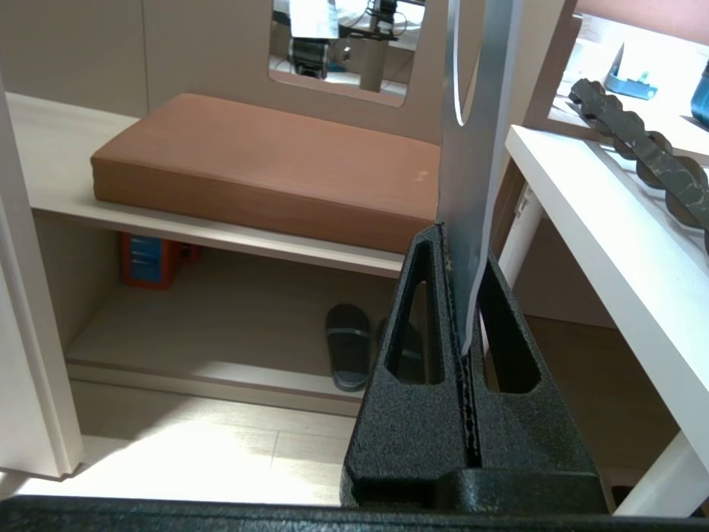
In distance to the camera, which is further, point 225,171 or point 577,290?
point 577,290

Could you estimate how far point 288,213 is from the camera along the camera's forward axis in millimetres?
912

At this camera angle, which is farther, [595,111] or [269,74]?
[269,74]

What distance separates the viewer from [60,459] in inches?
35.34

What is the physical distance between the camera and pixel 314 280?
4.576ft

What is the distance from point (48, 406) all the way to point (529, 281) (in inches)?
48.47

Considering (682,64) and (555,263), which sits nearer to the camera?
(682,64)

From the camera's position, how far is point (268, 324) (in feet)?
4.08

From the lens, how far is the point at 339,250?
0.92m

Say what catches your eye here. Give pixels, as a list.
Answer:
- sign (476, 147)

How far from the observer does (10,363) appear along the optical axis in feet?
2.49

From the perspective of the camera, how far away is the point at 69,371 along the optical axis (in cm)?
108.4

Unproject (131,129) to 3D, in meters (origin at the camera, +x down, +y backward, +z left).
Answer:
(-0.269, -0.994, 0.436)

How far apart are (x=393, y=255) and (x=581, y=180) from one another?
1.404ft

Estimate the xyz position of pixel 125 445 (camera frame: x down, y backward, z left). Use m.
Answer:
(0.359, -1.000, 0.453)

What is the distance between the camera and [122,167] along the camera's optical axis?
889mm

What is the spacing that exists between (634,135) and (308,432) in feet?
2.83

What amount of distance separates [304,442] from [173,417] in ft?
0.94
